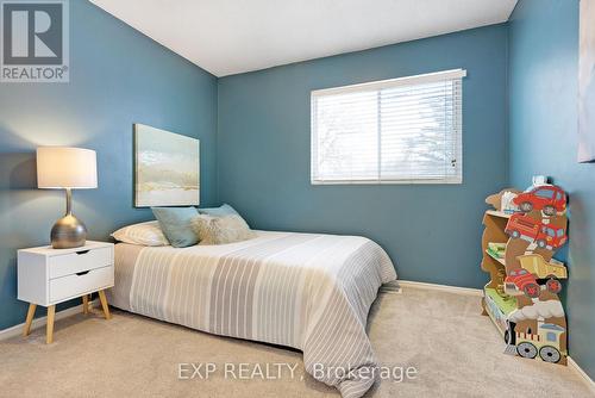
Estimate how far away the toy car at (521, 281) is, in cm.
161.8
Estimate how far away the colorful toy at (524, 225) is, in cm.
165.1
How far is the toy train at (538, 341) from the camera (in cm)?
161.0
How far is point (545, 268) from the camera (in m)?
1.599
